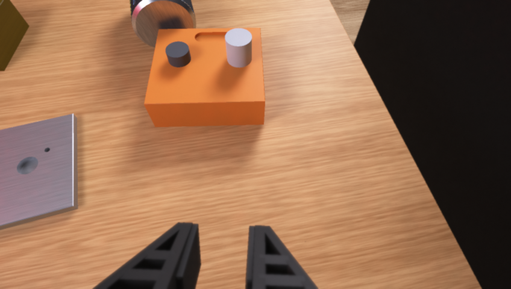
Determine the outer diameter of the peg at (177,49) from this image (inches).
about 1 inch
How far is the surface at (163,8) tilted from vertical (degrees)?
about 0°
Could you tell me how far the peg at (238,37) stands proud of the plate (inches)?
about 1 inch
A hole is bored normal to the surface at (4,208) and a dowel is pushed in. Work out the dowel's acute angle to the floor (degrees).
about 90°
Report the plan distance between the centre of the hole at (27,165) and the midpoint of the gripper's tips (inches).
about 9 inches
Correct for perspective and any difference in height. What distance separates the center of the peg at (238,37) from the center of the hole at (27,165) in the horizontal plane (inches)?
about 9 inches
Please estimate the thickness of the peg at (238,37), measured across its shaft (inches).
about 1 inch
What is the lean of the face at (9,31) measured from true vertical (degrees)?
about 0°
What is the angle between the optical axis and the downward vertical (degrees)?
about 31°
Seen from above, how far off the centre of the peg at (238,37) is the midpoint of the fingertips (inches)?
about 9 inches
